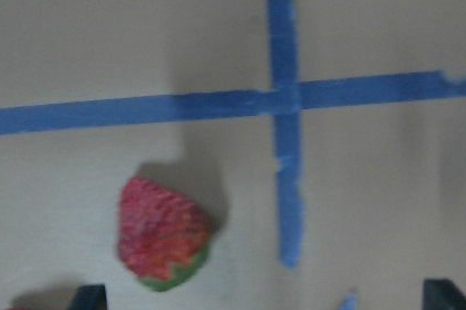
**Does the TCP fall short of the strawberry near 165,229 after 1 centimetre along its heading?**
Yes

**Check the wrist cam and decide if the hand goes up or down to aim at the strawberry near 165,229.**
Up

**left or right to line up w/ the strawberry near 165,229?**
Left

